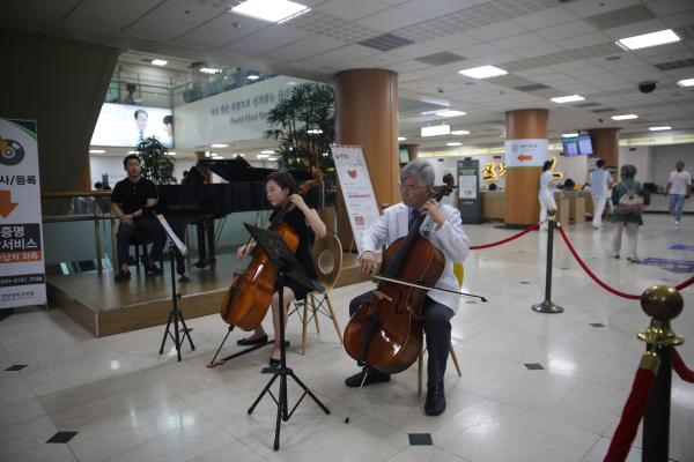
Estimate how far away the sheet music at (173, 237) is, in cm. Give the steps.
Endpoints: (157, 215), (186, 254)
Real size ≈ 32.3 cm
Size in the image = √((186 - 157)² + (254 - 215)²) = 49 px
Focal length ≈ 450 px
Depth = focal length · real size / size in the image = 450 · 32.3 / 49 = 296.6 cm
